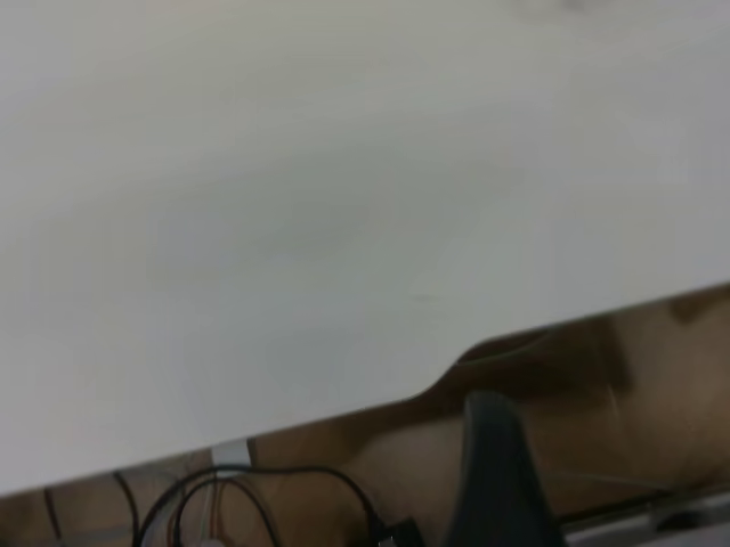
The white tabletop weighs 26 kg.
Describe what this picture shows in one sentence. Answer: A blurry view looking down at a large, plain white surface with a notch in its edge, with a brown floor, dark cables and a dark upright shape below it.
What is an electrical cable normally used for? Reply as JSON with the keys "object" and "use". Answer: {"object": "electrical cable", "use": "carrying power or signals between devices"}
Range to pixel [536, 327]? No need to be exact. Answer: 46 cm.
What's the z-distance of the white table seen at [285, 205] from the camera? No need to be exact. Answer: 48 cm.
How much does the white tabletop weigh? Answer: The white tabletop weighs 26 kg.
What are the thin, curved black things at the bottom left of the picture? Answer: Black cables
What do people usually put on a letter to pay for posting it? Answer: A postage stamp
